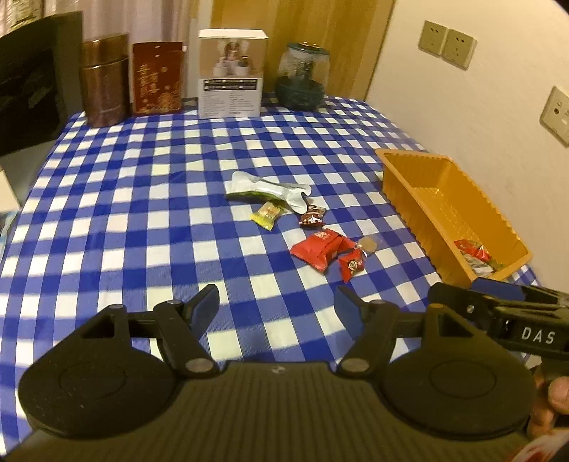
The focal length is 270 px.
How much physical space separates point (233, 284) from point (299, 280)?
73mm

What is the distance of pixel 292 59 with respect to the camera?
52.0cm

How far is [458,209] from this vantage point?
0.425 meters

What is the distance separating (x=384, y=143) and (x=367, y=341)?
599 millimetres

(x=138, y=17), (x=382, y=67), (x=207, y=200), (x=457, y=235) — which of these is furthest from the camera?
(x=138, y=17)

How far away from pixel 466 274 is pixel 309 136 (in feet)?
1.307

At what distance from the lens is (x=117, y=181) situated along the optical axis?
345 mm

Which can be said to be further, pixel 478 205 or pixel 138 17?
pixel 138 17

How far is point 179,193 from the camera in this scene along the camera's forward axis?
1.148 feet

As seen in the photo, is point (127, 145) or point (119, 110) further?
point (119, 110)

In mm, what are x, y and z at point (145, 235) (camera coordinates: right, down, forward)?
(-156, 14, 289)

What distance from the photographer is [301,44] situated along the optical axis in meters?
0.509

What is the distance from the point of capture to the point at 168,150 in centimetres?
41.9

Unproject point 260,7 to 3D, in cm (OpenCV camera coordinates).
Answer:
(-3.9, -51.4, 47.3)

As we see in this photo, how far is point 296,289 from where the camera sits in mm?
278

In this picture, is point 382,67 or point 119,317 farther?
point 382,67

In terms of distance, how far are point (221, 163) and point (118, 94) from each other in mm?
294

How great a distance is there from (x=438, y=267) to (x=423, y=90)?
1.675 ft

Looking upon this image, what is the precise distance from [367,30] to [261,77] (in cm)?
40.6

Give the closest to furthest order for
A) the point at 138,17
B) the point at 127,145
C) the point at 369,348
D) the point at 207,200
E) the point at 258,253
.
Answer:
the point at 369,348, the point at 258,253, the point at 207,200, the point at 127,145, the point at 138,17

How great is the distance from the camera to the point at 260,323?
243mm

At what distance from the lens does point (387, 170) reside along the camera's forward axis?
387mm

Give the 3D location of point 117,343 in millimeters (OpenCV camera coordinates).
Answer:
(-46, 35, 61)
